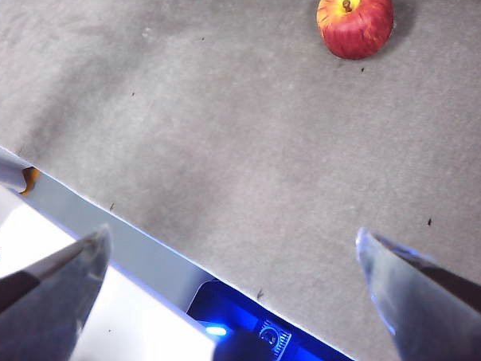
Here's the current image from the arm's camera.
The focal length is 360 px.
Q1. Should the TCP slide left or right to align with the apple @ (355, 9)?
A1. right

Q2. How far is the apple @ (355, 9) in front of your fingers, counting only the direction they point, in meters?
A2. 0.242

